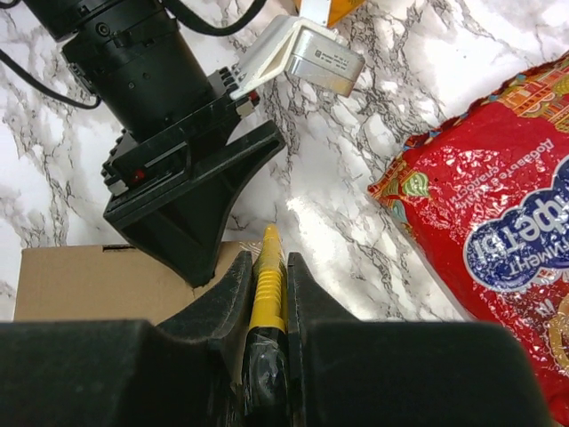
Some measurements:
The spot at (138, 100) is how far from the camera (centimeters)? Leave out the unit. 17.8
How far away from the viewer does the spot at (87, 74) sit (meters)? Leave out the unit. 0.174
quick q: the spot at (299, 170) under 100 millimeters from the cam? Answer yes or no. no
